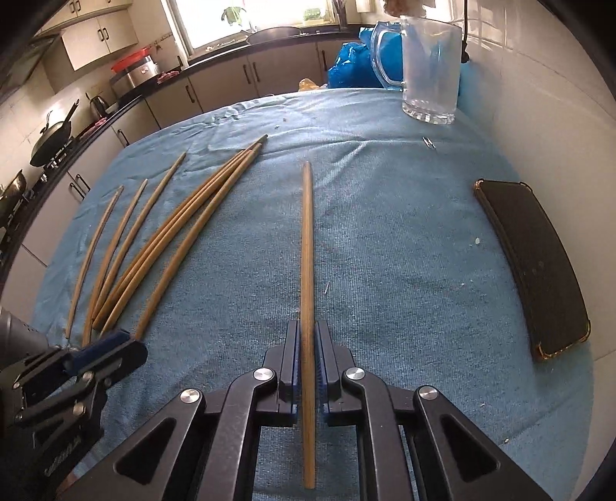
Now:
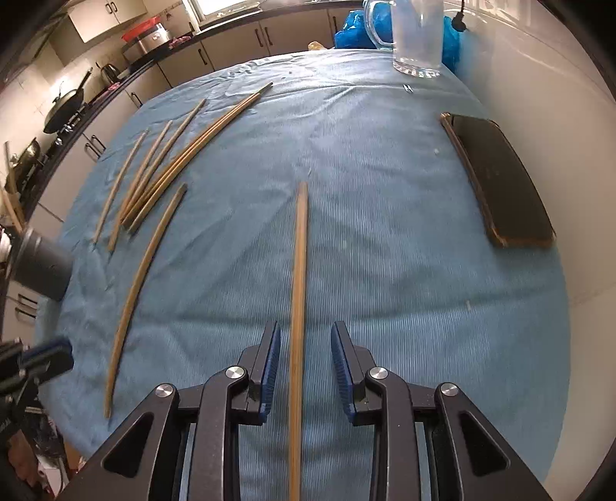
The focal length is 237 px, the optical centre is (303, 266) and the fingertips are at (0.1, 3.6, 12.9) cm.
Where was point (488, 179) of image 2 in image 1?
[533, 275]
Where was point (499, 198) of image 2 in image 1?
[544, 300]
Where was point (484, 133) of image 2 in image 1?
[522, 205]
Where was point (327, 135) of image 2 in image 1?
[343, 225]
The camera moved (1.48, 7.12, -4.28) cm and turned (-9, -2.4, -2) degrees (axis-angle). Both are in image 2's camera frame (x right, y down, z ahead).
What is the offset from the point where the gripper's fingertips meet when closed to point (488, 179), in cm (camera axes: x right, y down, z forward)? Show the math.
Match in image 1: (533, 275)
Lens distortion: too large to triangulate
Depth: about 14.6 cm
Right of the camera: about 15.7 cm
Down from the camera: about -7.4 cm
From the fingertips = (right, down, depth) - fingertips = (15.7, -7.4, 14.6) - (0.1, 3.6, 12.9) = (15.6, -11.0, 1.7) cm
Between the fingers? no
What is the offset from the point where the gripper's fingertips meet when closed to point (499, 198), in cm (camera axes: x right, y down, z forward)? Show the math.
Match in image 1: (544, 300)
Lens distortion: too large to triangulate
Depth: about 13.8 cm
Right of the camera: about 15.9 cm
Down from the camera: about -5.5 cm
From the fingertips = (right, down, depth) - fingertips = (15.9, -5.5, 13.8) - (0.1, 3.6, 12.9) = (15.8, -9.1, 0.9) cm
Between the fingers? no
